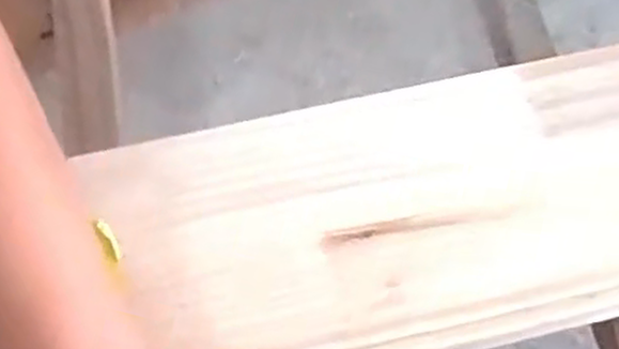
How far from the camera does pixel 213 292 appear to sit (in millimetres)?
333

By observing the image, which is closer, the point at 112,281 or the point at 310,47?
the point at 112,281

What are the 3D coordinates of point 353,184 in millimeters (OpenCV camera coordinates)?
(19, 5, 357)

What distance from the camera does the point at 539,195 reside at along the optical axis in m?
0.354

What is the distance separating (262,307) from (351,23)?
0.322m

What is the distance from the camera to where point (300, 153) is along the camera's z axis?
0.366 m

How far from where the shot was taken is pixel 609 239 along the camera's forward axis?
1.128 ft

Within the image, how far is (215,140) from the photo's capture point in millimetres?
371

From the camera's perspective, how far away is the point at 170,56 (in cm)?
57.8

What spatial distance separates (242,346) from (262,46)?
30.8cm

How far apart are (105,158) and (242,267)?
7.7 cm

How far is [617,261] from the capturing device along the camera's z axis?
0.339 metres

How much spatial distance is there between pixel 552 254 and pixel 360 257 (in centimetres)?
7.9

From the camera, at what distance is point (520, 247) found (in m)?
0.342

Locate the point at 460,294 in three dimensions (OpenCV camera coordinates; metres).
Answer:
(0.061, 0.048, 0.332)

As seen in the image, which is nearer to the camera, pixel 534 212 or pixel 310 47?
pixel 534 212

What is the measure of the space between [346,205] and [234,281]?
5.7 centimetres

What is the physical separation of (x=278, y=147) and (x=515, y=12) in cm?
17.7

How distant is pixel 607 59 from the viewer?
0.394 m

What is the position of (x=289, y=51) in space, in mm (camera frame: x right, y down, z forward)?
(-13, -84, 591)
